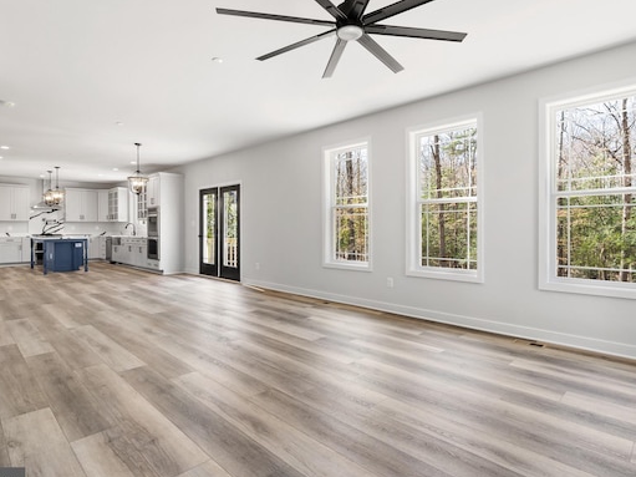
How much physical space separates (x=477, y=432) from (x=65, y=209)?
538 inches

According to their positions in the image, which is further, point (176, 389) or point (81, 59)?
point (81, 59)

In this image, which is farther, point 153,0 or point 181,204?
point 181,204

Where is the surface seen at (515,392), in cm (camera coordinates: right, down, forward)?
(134, 104, 248)

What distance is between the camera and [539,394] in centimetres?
246

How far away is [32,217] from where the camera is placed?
11.8 metres

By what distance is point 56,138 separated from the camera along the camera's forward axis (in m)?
6.66

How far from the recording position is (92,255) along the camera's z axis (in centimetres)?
1269

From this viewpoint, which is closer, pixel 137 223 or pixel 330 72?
pixel 330 72

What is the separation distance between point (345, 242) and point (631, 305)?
354 centimetres

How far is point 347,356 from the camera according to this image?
3227 mm

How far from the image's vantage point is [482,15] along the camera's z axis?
2715 millimetres

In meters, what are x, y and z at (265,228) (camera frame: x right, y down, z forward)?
(-0.96, -0.19, 7.05)

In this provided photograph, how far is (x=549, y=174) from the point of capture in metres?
3.58

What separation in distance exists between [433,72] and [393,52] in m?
0.62

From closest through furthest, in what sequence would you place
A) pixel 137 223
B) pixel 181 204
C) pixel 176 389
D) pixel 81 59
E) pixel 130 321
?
pixel 176 389 → pixel 81 59 → pixel 130 321 → pixel 181 204 → pixel 137 223

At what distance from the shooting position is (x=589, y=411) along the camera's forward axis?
223 cm

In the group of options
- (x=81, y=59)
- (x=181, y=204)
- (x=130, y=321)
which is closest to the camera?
(x=81, y=59)

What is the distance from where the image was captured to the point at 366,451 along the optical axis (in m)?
1.88

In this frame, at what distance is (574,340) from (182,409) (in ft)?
11.1

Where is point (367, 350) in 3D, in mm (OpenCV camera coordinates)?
(460, 1012, 3392)

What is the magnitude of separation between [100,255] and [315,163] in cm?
996

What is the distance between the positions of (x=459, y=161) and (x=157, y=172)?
8.06 m
